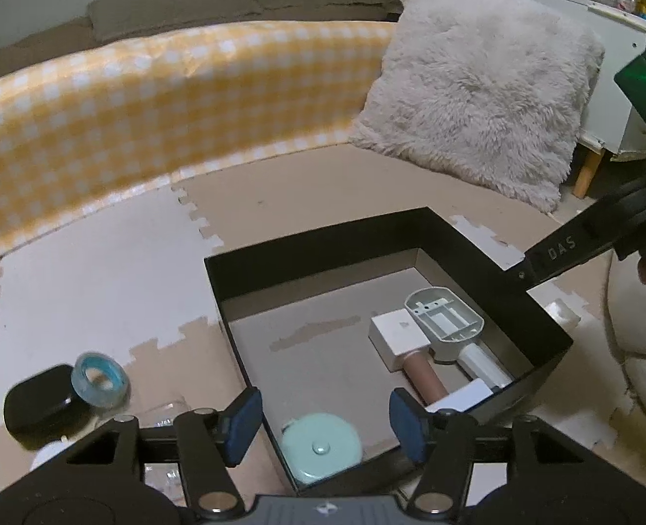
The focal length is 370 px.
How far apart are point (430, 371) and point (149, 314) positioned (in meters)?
0.240

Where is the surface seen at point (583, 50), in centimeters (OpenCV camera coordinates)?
(40.0, -35.1, 39.1)

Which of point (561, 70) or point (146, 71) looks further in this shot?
point (561, 70)

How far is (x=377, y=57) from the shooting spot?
1.821ft

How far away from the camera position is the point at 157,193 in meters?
0.483

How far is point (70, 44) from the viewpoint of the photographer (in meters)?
0.971

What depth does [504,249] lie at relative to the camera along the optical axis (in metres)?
0.396

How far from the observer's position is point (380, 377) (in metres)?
0.253

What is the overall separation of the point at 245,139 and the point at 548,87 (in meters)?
0.469

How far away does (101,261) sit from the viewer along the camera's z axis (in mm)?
361

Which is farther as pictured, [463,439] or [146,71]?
[146,71]

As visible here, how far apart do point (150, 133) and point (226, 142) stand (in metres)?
0.124

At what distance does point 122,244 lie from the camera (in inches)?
15.13

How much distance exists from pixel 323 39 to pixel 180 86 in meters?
0.226

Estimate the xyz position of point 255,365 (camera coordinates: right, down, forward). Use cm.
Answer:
(-5.0, 7.5, 25.7)

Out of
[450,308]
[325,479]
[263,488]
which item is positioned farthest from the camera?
[450,308]

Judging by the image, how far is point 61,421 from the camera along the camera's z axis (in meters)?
0.190

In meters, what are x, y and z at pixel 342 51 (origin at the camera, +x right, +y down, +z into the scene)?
(0.029, -0.338, 0.513)

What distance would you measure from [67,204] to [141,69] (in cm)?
21.5

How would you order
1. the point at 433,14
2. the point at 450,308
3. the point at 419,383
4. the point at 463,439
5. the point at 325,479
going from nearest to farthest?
the point at 463,439 < the point at 325,479 < the point at 419,383 < the point at 450,308 < the point at 433,14

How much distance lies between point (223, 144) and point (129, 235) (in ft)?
0.681

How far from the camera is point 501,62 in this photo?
0.434m

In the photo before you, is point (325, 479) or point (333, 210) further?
point (333, 210)
